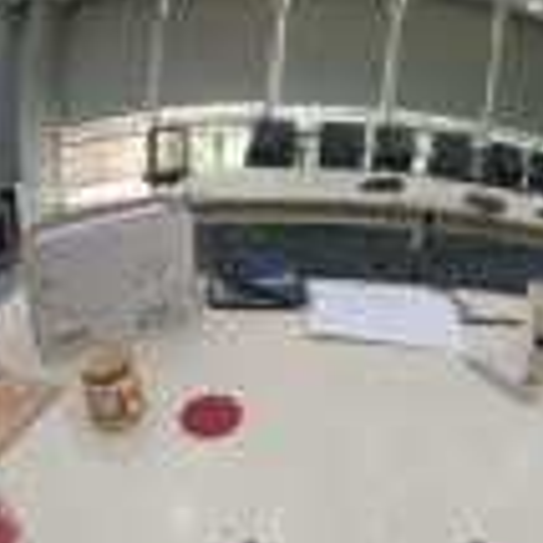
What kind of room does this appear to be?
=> A meeting or conference room.
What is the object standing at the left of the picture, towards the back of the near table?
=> It is a light-coloured cardboard box with papers or folders inside.
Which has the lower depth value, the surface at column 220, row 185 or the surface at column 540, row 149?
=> surface at column 220, row 185
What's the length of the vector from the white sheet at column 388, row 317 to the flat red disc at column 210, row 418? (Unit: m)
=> 0.42
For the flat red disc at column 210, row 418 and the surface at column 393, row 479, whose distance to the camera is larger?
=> flat red disc at column 210, row 418
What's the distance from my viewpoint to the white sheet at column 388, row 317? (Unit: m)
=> 0.83
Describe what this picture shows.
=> A pale table holds a patterned cup, a round red disc, a cardboard box, a dark device, some paper and a white handheld object, with a curved table and a row of dark chairs behind.
